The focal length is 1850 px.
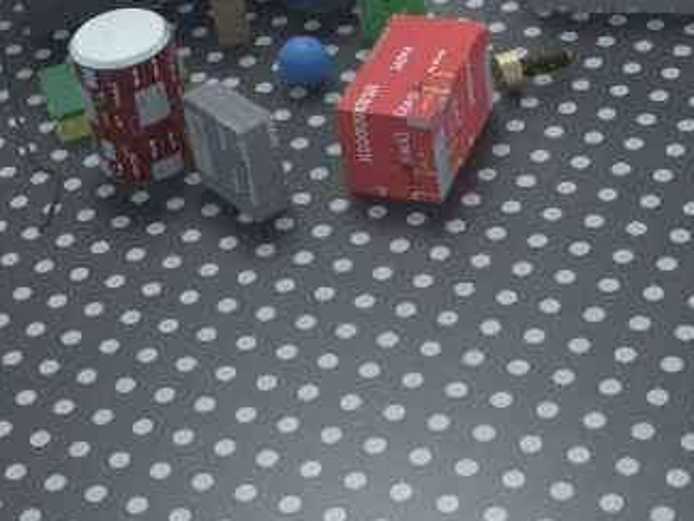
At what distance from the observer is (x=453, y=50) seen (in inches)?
51.05

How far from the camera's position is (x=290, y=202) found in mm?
1305

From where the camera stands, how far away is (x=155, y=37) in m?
1.292

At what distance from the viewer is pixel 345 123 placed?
49.88 inches

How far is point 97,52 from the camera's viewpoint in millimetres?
1287

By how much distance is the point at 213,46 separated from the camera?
1.476m

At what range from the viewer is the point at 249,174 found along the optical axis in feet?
4.154

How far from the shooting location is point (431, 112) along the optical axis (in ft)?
4.080
